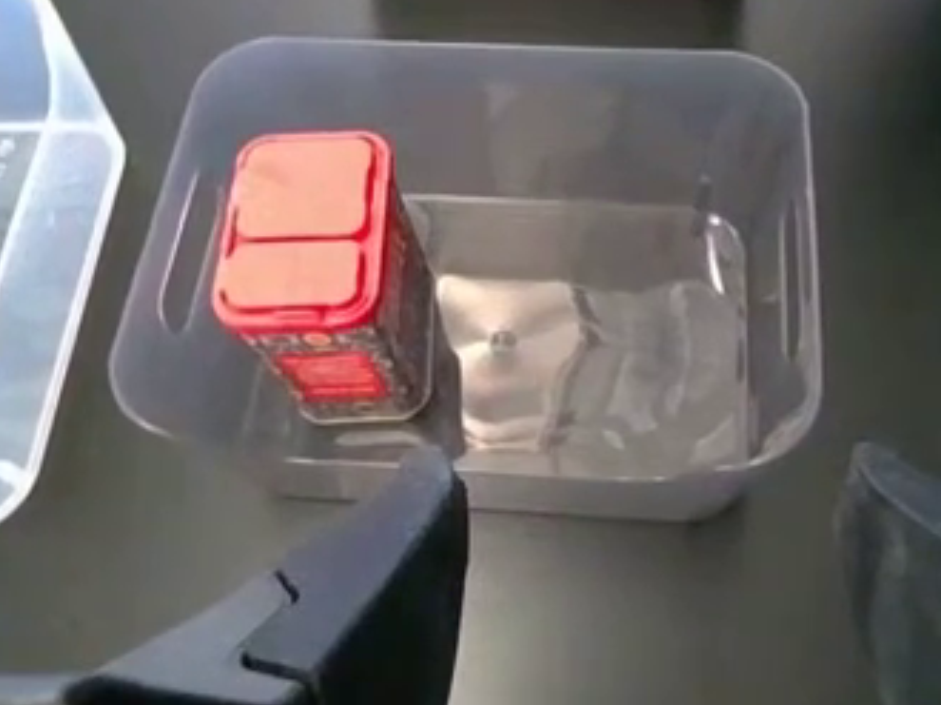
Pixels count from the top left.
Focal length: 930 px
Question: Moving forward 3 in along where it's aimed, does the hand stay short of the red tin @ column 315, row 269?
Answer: yes

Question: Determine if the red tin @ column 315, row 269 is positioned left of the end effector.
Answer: yes

